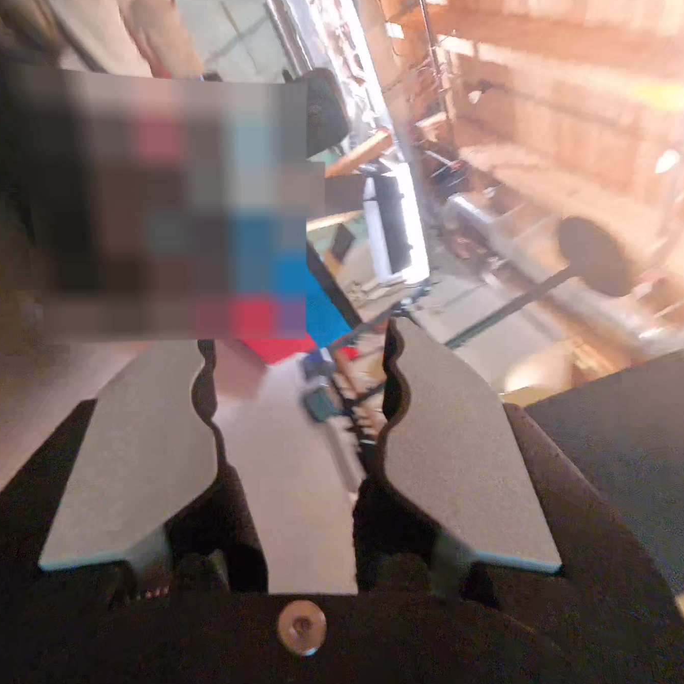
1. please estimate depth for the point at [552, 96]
385.0 centimeters.
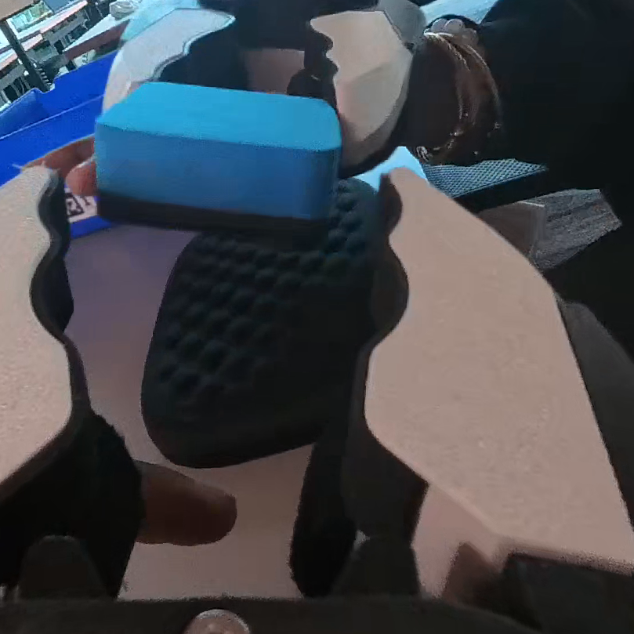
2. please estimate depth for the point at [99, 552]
21.5 centimeters.
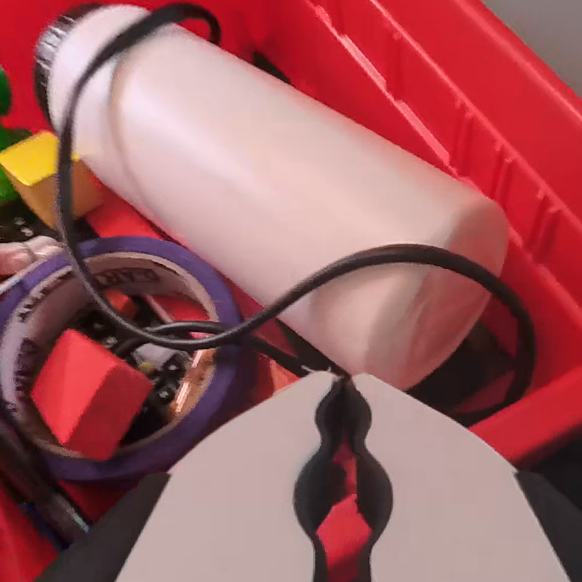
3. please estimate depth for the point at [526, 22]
34.2 centimeters.
